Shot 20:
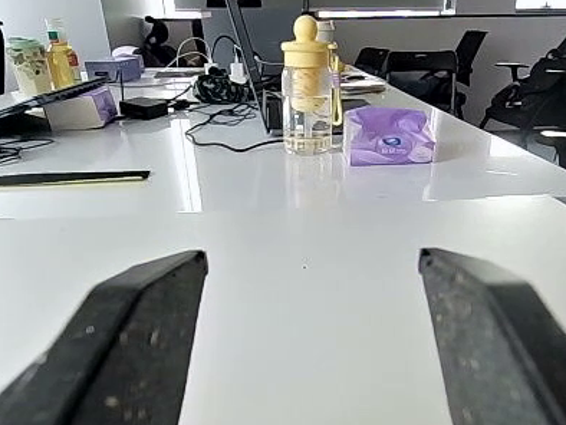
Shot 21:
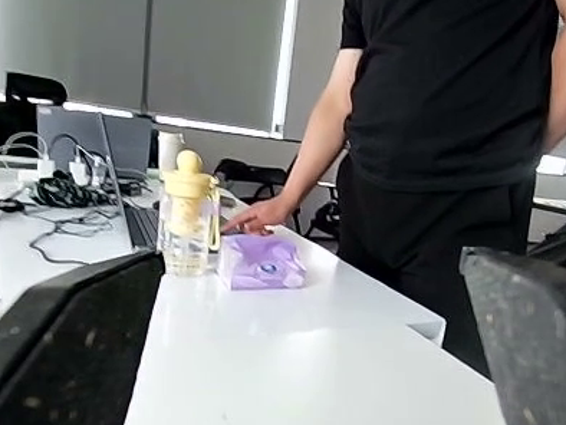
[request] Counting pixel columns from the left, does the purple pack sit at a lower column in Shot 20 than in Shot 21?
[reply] no
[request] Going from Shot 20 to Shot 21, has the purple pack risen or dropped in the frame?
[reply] dropped
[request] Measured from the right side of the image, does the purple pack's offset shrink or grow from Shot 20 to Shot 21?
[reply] grow
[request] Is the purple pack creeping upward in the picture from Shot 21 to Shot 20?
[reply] yes
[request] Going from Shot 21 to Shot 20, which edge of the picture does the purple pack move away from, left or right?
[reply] left
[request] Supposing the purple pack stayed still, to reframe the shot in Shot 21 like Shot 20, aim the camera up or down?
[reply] down
